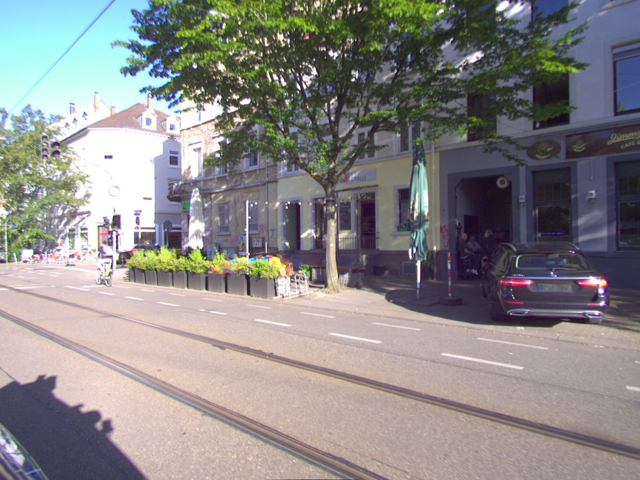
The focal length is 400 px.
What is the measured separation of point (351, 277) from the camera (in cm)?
1266

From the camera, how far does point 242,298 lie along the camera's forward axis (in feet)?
37.3

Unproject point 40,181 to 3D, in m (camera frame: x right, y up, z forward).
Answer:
(-23.43, 4.73, 33.24)

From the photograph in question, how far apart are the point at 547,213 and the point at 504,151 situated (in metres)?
4.54

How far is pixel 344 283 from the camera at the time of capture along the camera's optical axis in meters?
12.8

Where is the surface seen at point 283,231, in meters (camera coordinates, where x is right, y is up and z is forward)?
(-1.88, 0.41, 20.26)

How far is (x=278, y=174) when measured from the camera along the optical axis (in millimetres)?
20449

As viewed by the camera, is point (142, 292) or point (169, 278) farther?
point (169, 278)

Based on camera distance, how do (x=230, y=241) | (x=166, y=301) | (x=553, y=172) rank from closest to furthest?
(x=166, y=301)
(x=553, y=172)
(x=230, y=241)

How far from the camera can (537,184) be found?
12.8 m

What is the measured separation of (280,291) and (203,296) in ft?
7.54

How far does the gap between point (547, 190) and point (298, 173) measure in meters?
10.7

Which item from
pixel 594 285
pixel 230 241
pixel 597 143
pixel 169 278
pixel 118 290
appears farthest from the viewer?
pixel 230 241

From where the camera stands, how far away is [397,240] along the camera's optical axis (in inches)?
629

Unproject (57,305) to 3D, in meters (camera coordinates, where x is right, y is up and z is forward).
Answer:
(-6.51, -1.59, 9.87)

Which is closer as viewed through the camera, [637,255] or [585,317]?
[585,317]

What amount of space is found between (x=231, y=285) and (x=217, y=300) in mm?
1465

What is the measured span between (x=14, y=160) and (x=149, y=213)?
11.1 m

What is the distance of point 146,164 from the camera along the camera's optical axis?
3853 centimetres

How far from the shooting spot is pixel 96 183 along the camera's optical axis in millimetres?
36995

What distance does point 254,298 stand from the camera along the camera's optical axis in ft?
37.4

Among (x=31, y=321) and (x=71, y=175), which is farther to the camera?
(x=71, y=175)

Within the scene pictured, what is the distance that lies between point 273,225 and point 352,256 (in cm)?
602
